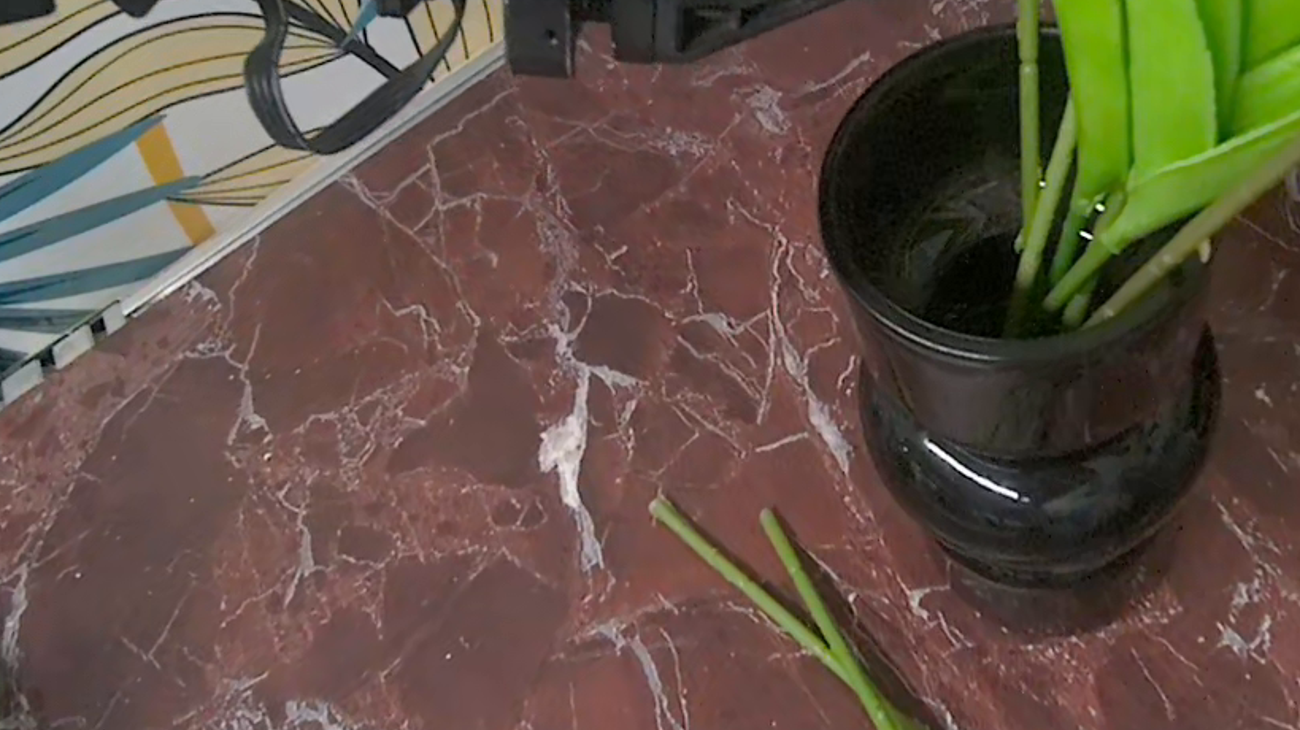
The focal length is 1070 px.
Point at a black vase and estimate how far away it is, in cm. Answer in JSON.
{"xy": [1037, 446], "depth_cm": 26.1}
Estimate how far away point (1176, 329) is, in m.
0.24
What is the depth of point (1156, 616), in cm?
36.1
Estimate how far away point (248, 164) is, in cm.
63.9
